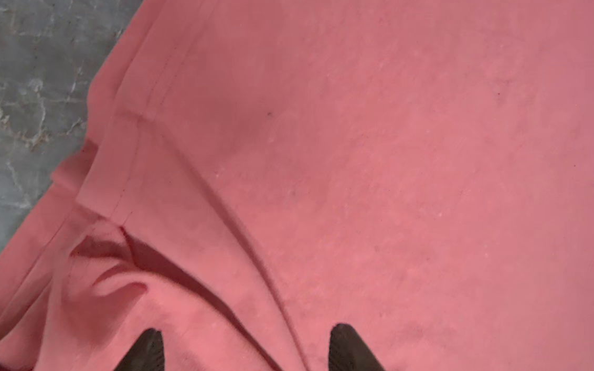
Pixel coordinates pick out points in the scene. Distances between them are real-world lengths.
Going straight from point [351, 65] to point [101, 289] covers 17 cm.
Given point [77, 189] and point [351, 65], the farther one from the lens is point [351, 65].
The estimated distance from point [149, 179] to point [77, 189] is 3 cm.
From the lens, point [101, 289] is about 15 cm away.
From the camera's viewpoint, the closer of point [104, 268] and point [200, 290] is point [104, 268].
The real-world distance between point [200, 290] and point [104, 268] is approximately 5 cm.
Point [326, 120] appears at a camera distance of 20 cm.
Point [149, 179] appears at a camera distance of 16 cm.
